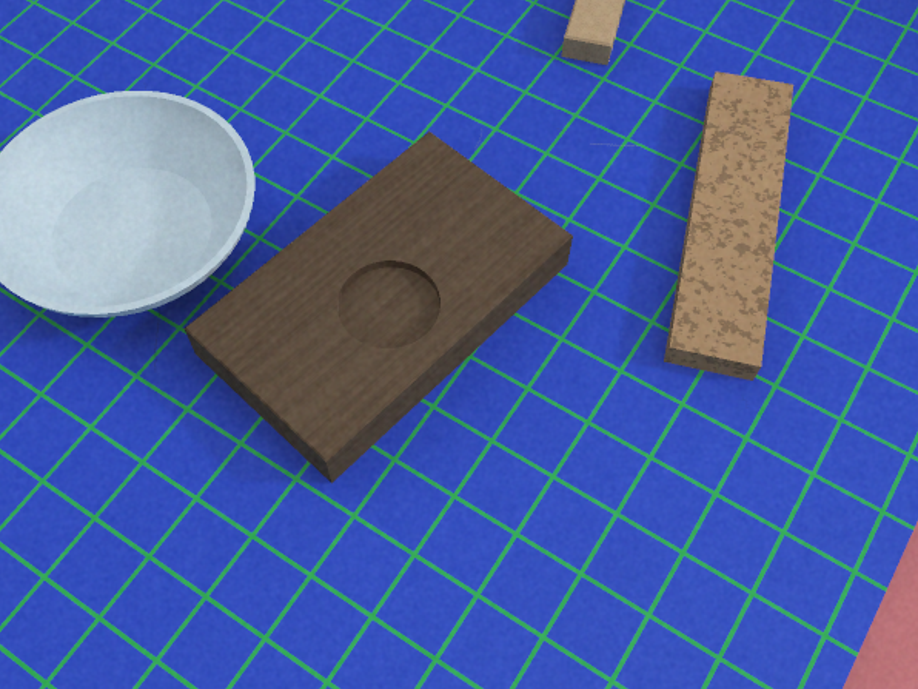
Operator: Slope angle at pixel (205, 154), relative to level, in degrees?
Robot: 47
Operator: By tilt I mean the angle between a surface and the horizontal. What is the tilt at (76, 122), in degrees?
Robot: 61
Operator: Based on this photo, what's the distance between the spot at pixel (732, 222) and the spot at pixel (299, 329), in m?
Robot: 0.141
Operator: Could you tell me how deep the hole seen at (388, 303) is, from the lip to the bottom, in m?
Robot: 0.004
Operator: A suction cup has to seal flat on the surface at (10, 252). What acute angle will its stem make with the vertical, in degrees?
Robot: 52
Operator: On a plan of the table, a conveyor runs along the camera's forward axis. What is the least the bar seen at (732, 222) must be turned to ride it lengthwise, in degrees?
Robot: 12
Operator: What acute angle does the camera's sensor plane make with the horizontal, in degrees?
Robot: 30
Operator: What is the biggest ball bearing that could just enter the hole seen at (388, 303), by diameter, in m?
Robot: 0.031
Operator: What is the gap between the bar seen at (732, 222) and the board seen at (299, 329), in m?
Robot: 0.035
